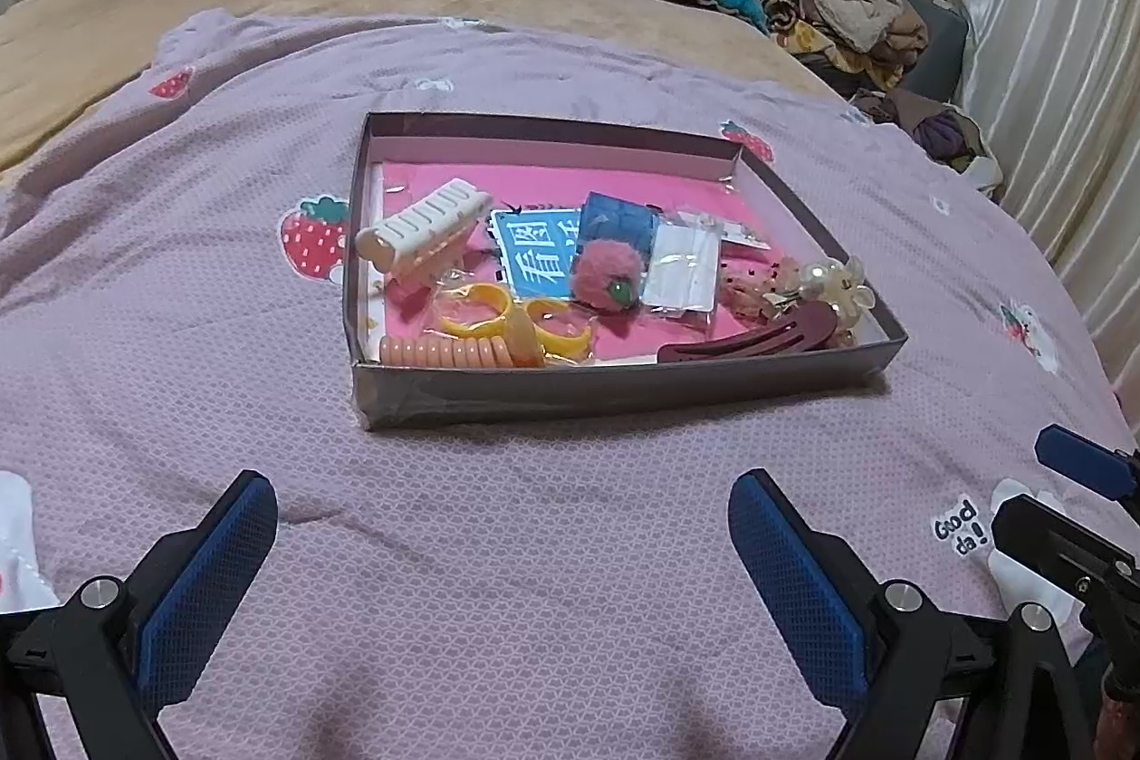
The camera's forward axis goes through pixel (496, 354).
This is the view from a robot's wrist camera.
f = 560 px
**Write the position of the blue card relative to the camera as x, y, z, in cm, using the axes x right, y down, z forward.**
2.3, -5.1, 32.8

**Estimate the camera-relative 3D coordinates of the pink pompom. Units: cm. Axes: x right, y down, z forward.**
5.4, -3.0, 27.2

